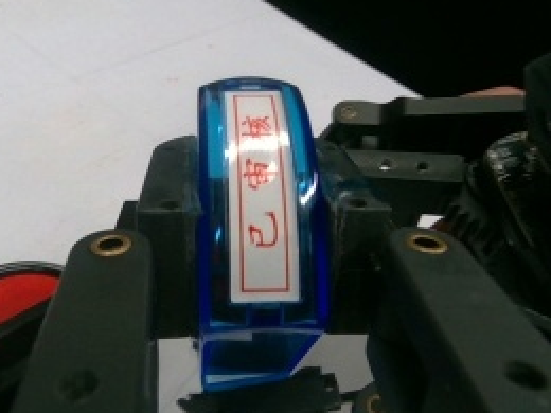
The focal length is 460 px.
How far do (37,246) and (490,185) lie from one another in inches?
7.02

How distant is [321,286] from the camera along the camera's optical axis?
90mm

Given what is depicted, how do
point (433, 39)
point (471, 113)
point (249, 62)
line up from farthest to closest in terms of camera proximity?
1. point (433, 39)
2. point (249, 62)
3. point (471, 113)

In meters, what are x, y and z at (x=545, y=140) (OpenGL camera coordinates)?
(0.061, 0.015, -0.113)

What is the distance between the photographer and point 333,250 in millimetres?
88

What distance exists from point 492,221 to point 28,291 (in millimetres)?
161

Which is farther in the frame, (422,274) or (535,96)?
(535,96)

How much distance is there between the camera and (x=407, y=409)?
75 mm

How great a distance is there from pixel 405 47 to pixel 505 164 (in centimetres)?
61.3

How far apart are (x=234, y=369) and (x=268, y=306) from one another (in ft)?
0.098

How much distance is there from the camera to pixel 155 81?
31.9 cm

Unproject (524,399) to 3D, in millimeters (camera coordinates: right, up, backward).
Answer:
(27, -21, -54)

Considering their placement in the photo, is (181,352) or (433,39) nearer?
(181,352)

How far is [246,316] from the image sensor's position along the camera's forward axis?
0.087 metres

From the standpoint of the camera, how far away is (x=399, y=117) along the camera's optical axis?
145 mm

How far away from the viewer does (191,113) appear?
0.311 m

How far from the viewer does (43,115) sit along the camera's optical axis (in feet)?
0.827
